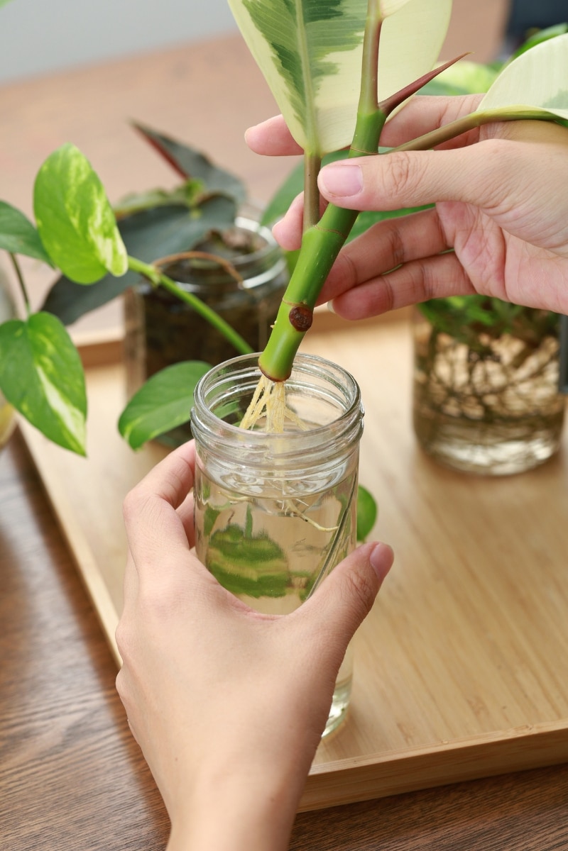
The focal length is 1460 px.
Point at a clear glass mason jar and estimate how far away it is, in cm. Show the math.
Location: (278, 488)
Edges: (255, 354), (324, 732)
Apparent span = √((324 − 255)² + (732 − 354)²) = 384 px
Physical span ≈ 13.8 cm
Depth = focal length × physical span ÷ apparent span = 1460 × 13.8 ÷ 384 = 52.5 cm
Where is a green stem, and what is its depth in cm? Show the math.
Location: (325, 230)
Edges: (274, 380), (374, 3)
Apparent span = √((374 − 274)² + (380 − 3)²) = 390 px
Physical span ≈ 13.4 cm
Depth = focal length × physical span ÷ apparent span = 1460 × 13.4 ÷ 390 = 50.2 cm
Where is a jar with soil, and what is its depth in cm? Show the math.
Location: (221, 286)
Edges: (128, 382), (272, 237)
Apparent span = √((272 − 128)² + (382 − 237)²) = 204 px
Physical span ≈ 9.9 cm
Depth = focal length × physical span ÷ apparent span = 1460 × 9.9 ÷ 204 = 70.9 cm
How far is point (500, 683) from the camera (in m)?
0.596
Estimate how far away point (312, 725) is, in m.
0.468
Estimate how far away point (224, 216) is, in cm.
70.6
